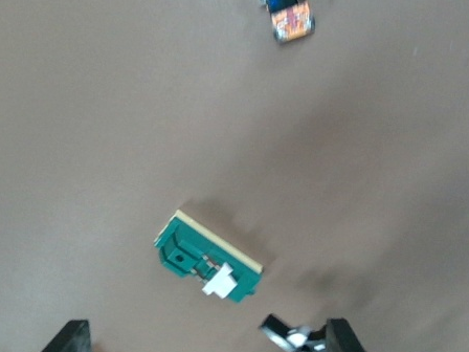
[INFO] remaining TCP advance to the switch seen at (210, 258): 0.27 metres
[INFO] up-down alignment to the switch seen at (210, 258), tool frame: 0.05 metres down
